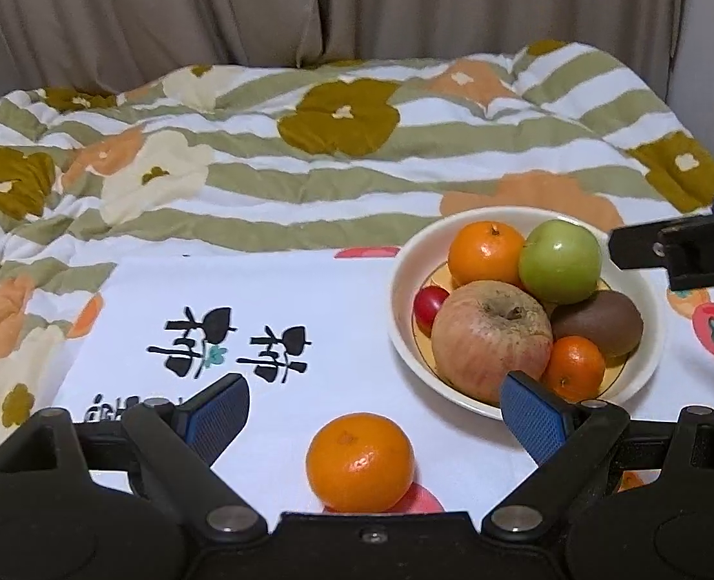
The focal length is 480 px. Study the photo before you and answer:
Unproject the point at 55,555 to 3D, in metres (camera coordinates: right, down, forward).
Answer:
(-0.041, 0.036, 0.048)

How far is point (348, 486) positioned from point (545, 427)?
5.84 inches

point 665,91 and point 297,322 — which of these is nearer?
point 297,322

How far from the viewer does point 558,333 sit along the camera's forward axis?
11.69 inches

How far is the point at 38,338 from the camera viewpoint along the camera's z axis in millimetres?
632

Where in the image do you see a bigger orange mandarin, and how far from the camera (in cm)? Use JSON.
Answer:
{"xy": [486, 253], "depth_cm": 32.6}

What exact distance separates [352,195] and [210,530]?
0.751 metres

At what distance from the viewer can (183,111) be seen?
111.0 cm

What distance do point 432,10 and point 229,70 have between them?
22.86 inches

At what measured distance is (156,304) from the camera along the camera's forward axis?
0.392 meters

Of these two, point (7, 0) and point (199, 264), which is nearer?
point (199, 264)

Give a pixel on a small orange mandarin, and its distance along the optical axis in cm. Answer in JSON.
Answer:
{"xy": [574, 366], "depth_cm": 26.3}

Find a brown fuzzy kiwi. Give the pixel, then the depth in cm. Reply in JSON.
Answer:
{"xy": [598, 320], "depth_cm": 28.4}

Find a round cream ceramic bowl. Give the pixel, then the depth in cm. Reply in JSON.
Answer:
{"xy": [649, 333], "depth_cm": 28.4}

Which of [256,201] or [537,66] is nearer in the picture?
[256,201]

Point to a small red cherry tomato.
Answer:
(429, 304)

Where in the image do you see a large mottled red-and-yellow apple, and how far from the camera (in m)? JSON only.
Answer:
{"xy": [489, 339], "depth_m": 0.250}

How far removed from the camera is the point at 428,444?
0.282 m

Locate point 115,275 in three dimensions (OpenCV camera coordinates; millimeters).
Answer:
(-236, -12, 427)

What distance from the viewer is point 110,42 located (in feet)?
4.068

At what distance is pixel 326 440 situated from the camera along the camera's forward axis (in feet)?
0.815

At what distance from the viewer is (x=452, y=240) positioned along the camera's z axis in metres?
0.380

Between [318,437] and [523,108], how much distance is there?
0.862 metres
